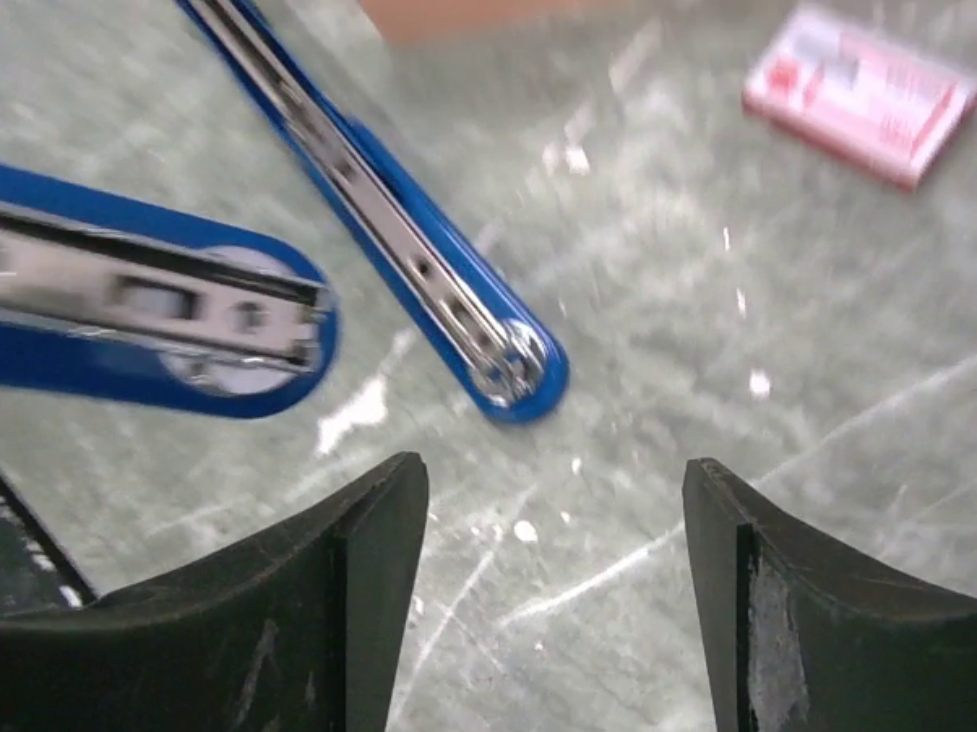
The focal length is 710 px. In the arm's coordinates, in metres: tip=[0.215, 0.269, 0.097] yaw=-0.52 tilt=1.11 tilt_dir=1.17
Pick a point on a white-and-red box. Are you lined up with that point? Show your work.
White-and-red box: pixel (857, 93)
Where the gripper would land if it went straight down: (631, 503)
Offset right in the image ≈ 0.084 m
Offset up in the image ≈ 0.138 m
Image right, in the arm's axes = (cos(yaw), sin(yaw)) = (cos(-0.52), sin(-0.52)) = (0.868, -0.497)
Image up, in the arm's axes = (-sin(yaw), cos(yaw)) = (0.497, 0.868)
Move = offset right × image right + offset up × image up = 0.084 × (0.868, -0.497) + 0.138 × (0.497, 0.868) = (0.141, 0.078) m
Target = tip + move = (0.215, 0.269) + (0.141, 0.078) = (0.356, 0.347) m
Length of the move = √(0.141² + 0.078²) = 0.161 m
Lined up (within 0.02 m)? 0.161 ≥ 0.02, so no
